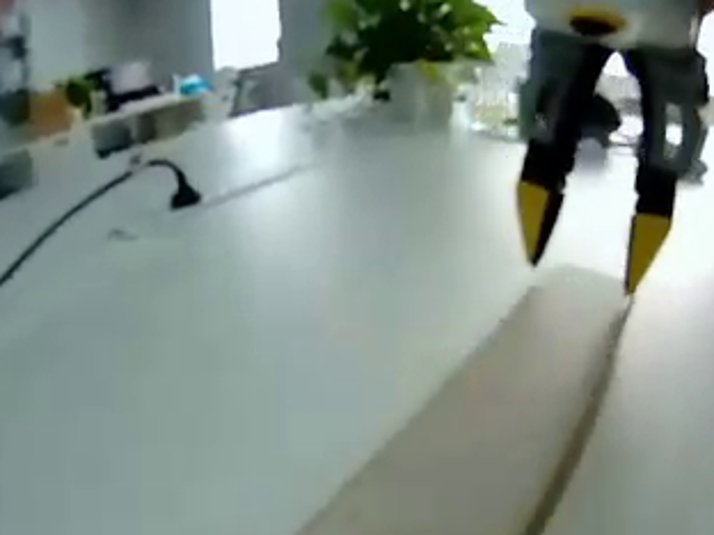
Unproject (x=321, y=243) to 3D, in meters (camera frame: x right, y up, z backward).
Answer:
(-0.029, 0.020, -0.394)

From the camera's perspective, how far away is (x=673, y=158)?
19.1 centimetres

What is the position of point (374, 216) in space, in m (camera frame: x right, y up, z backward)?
(0.015, 0.048, -0.444)

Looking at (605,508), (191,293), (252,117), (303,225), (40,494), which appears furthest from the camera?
(252,117)

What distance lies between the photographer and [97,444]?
0.645 ft

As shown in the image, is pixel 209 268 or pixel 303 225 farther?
pixel 303 225

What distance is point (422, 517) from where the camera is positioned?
12.5cm

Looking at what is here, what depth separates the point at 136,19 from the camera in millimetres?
4234

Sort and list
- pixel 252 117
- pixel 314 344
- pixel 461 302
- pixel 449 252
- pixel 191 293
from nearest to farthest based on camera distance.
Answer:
pixel 314 344, pixel 461 302, pixel 191 293, pixel 449 252, pixel 252 117

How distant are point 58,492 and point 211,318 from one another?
0.149m

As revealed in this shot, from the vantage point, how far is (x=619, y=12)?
14.3 centimetres

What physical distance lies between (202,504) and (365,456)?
0.070 metres

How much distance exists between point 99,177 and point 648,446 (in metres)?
0.901

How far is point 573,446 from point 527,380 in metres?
0.041

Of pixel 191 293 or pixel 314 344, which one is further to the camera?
pixel 191 293

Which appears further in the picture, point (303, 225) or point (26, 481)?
point (303, 225)

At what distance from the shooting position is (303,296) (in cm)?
31.3

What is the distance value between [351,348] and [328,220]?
0.686ft

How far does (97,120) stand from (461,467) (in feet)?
10.058

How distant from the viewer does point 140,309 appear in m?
0.316

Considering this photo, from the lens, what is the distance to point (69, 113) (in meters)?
2.311

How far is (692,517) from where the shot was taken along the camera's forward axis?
5.19 inches

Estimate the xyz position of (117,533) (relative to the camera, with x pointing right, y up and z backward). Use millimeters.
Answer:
(-99, -100, -151)
